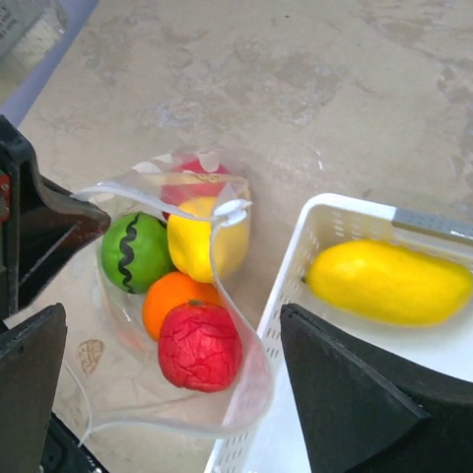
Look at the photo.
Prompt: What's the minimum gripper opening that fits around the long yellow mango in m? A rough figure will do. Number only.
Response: 0.06

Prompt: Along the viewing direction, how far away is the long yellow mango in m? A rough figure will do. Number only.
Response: 0.32

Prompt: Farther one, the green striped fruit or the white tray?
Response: green striped fruit

